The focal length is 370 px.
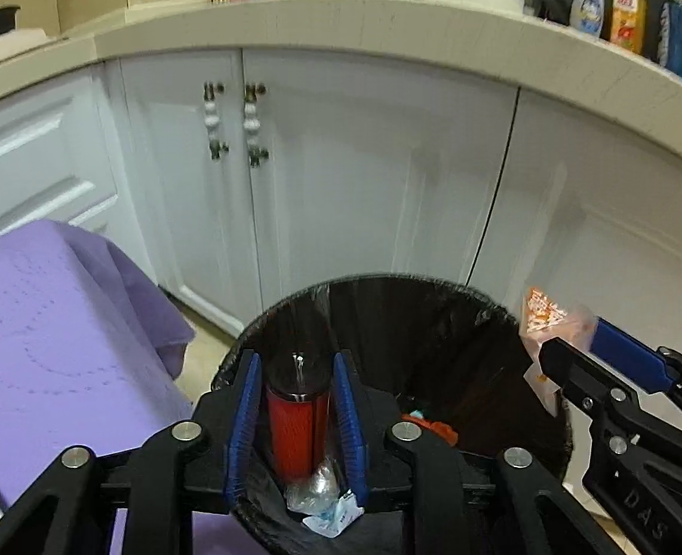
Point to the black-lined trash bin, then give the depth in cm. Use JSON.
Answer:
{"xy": [416, 304], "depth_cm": 34.7}

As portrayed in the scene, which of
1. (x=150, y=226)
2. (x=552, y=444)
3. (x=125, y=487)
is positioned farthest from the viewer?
(x=150, y=226)

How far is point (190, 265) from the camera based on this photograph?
0.78m

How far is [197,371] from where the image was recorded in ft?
2.67

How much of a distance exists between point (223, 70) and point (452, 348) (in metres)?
0.45

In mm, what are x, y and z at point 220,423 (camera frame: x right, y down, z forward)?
(-29, 36, 82)

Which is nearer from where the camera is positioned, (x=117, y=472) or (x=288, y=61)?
(x=117, y=472)

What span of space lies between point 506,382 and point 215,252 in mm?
566

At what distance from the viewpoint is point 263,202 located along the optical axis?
0.54 metres

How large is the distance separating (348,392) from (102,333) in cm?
16.7

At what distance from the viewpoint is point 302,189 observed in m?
0.48

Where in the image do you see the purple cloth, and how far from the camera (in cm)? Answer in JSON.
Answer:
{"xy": [27, 316], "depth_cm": 17.8}

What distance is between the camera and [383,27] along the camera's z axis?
0.28 meters

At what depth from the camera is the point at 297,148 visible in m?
0.45

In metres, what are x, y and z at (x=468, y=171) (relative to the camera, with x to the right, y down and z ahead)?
(0.134, -0.108, 0.354)

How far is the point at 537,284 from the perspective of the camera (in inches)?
14.70

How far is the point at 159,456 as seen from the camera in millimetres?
64

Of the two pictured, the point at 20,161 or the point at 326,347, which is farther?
the point at 20,161

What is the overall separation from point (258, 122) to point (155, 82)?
0.827ft
